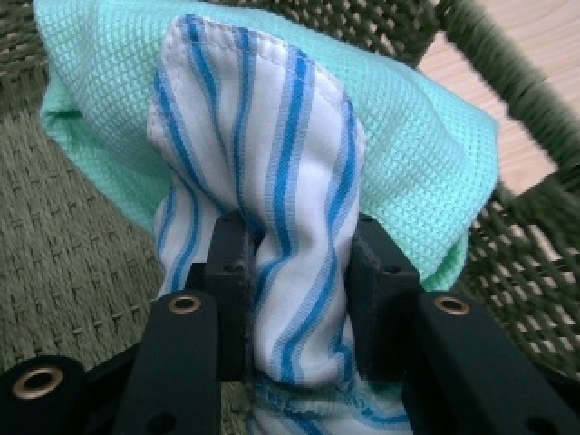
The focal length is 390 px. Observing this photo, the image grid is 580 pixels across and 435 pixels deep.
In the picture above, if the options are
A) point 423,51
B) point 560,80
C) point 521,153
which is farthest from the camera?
point 560,80

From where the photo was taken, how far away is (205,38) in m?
0.079

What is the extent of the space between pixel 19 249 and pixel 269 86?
0.208 meters

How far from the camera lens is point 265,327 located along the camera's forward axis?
8.3 centimetres

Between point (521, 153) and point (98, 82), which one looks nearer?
point (98, 82)

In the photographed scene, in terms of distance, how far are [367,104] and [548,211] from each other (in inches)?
4.50

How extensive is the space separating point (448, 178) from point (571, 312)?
12.2cm

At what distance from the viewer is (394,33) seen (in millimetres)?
206

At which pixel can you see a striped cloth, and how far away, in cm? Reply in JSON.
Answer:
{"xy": [274, 225], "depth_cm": 8.4}

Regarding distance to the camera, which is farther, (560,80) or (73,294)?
(560,80)

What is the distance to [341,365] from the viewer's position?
0.280ft

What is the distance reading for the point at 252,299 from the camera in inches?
3.35

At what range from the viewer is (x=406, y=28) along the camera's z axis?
0.196 m

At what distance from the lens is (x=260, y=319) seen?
0.084 m

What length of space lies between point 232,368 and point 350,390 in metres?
0.028

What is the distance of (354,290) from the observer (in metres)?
0.087

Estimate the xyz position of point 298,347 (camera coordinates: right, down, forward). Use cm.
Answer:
(0.2, 2.7, 8.2)

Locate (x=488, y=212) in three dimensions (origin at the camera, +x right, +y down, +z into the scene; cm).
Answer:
(9.6, -0.2, 19.8)
